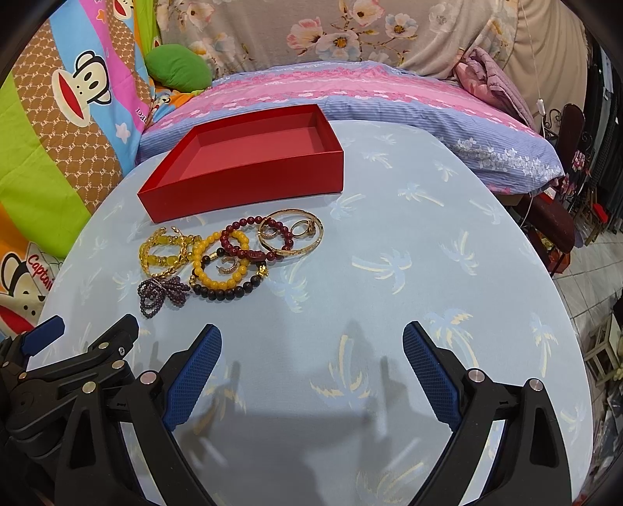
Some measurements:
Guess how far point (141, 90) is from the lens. 46.4 centimetres
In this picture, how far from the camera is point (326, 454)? 11.0 centimetres
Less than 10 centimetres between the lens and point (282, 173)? Nope
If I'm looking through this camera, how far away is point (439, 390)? 7.1 centimetres
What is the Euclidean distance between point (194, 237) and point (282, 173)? 11.3 centimetres
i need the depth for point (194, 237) 22.7 centimetres
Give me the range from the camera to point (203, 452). 10.9 centimetres
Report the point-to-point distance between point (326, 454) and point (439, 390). 8.6 centimetres
